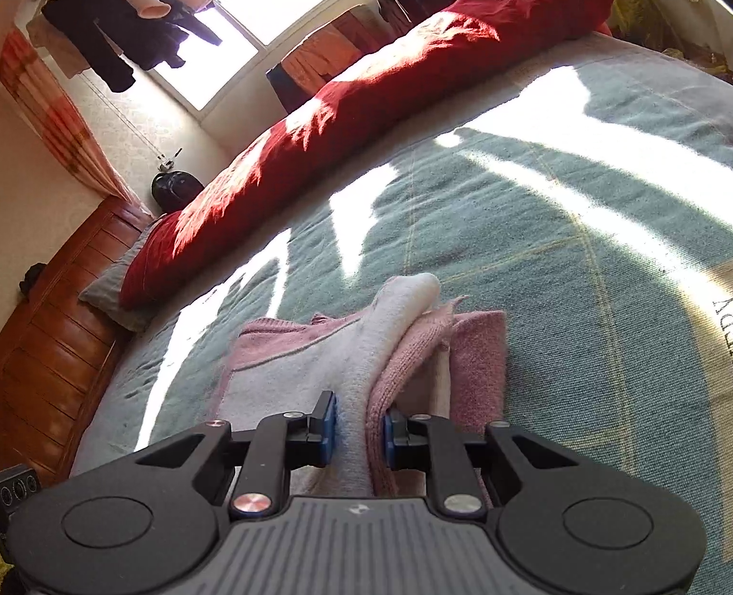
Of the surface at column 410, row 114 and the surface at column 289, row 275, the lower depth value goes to the surface at column 289, row 275.
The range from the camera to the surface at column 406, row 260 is 13.3 in.
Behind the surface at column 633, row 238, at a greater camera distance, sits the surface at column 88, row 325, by 39.1 in.
